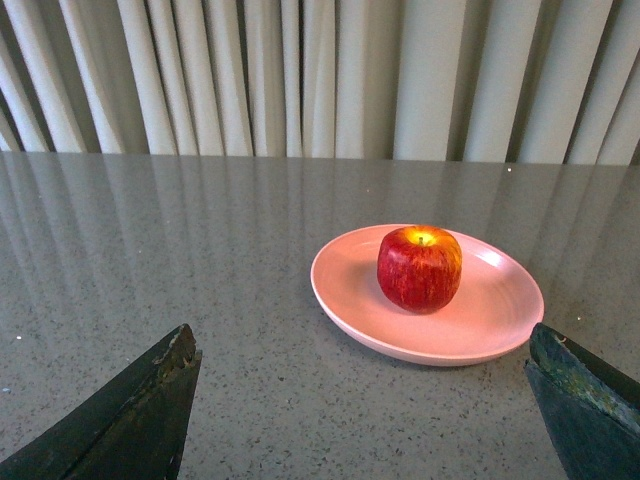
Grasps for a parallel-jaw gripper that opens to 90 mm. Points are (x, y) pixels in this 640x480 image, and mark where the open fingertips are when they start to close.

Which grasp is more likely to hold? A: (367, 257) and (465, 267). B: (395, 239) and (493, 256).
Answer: A

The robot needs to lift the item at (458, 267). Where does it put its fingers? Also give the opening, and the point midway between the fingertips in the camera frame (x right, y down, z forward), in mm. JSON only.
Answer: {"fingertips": [[365, 263], [473, 281]], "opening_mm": 89, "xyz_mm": [82, 22, 333]}

